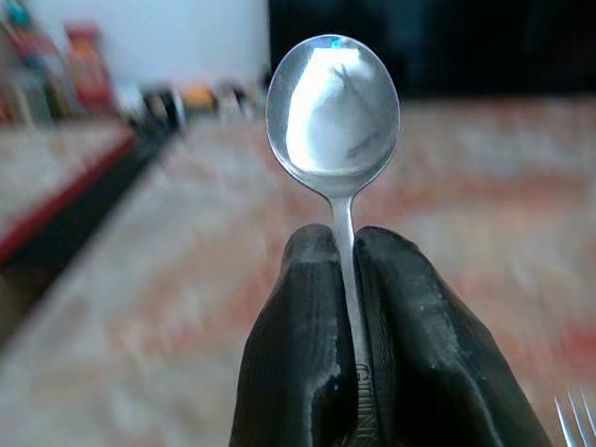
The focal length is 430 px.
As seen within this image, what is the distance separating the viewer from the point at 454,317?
0.208ft

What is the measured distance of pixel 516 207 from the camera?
399 millimetres

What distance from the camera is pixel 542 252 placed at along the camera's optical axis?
1.086 feet

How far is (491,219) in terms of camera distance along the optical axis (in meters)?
0.379

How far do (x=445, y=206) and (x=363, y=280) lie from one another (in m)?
0.350

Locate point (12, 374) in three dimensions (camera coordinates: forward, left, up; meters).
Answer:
(0.244, 0.163, -0.086)

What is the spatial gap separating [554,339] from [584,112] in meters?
0.757

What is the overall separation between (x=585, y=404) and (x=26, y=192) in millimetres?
543

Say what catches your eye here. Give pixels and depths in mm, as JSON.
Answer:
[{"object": "fork", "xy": [588, 428], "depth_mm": 196}, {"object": "shiny silver spoon", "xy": [335, 105], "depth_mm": 124}]

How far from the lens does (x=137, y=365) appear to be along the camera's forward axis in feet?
0.805

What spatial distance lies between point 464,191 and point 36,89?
114.4 centimetres

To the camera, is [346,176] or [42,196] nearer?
[346,176]

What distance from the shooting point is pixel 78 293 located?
308 millimetres

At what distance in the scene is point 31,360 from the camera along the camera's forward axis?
25.3 centimetres

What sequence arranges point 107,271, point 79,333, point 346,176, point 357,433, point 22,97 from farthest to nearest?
point 22,97, point 107,271, point 79,333, point 346,176, point 357,433

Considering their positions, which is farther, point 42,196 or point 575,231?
point 42,196

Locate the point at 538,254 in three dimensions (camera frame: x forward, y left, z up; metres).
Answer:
(0.328, -0.187, -0.024)

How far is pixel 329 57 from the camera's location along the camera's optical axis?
12.6cm
